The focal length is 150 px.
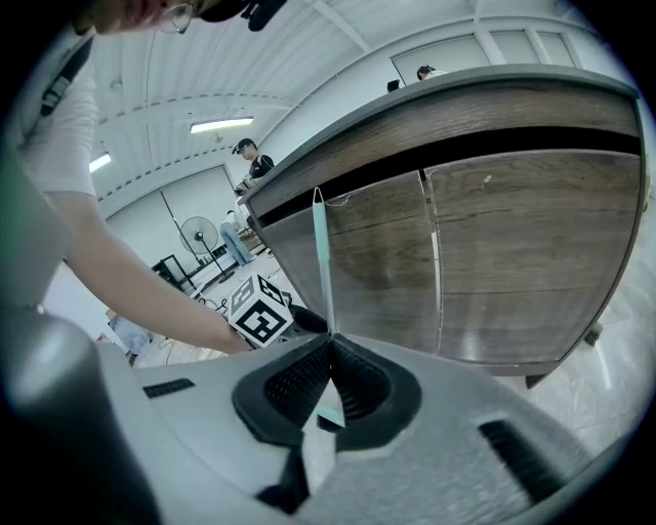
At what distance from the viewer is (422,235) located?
0.677 feet

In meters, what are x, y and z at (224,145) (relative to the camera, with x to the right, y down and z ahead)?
(-2.725, -2.952, 3.046)

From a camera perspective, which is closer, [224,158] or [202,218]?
[202,218]

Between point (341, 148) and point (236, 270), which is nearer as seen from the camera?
point (341, 148)

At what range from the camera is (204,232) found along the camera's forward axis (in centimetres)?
266.3

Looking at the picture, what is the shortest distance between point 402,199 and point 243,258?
3.68 m

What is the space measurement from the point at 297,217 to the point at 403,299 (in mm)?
278

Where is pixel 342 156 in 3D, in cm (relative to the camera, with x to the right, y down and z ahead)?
(1.9, -14.3, 19.4)

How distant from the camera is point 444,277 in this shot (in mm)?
220

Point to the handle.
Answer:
[321,246]

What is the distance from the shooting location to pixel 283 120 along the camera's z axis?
293.1 centimetres

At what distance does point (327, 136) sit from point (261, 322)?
275mm

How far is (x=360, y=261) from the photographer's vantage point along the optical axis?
11.71 inches

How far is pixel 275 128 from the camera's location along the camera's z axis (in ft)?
10.36

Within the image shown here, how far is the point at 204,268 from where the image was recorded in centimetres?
316.6

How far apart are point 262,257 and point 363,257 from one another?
3231 millimetres

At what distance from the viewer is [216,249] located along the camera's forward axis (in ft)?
11.32
